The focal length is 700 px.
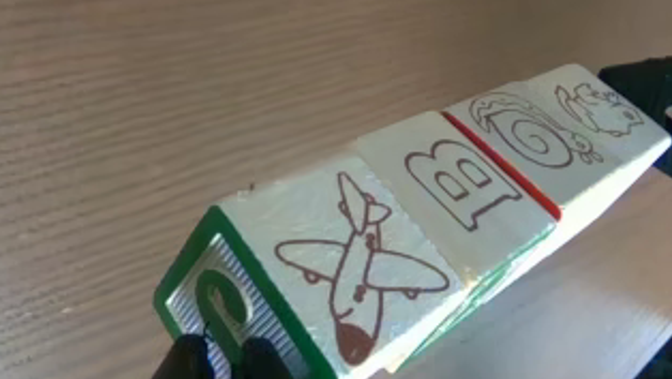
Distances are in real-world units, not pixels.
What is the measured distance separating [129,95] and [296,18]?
8.1 centimetres

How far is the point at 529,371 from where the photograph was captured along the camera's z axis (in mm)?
547

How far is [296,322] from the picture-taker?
93 millimetres

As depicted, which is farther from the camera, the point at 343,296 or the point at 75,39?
the point at 75,39

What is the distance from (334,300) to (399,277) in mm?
13

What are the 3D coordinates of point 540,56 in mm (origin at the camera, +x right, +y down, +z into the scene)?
(121, -81, 438)

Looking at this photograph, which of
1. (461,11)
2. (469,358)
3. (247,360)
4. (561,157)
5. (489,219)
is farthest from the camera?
(469,358)

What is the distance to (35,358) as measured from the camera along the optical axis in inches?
8.37

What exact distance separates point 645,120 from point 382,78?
0.16 meters

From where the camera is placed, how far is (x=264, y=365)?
8.3 cm

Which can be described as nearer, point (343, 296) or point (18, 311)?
point (343, 296)

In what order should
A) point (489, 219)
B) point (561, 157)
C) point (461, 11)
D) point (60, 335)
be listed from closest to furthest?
point (489, 219) → point (561, 157) → point (60, 335) → point (461, 11)

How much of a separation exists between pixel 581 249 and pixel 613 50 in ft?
0.50

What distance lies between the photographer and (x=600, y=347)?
66.8 cm

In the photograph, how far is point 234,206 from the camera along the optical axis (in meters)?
0.10

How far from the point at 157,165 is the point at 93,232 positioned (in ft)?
0.10

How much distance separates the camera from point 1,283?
19.7 cm

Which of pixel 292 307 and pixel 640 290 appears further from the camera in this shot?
pixel 640 290

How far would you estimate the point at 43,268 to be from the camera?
20.7 cm

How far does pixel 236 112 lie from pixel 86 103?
0.06m

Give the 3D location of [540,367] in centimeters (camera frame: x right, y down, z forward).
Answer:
(14.8, 13.1, 56.1)

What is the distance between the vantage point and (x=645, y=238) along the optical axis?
69.3 cm

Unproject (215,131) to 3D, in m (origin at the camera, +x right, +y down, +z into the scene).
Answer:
(-0.044, -0.021, 0.248)
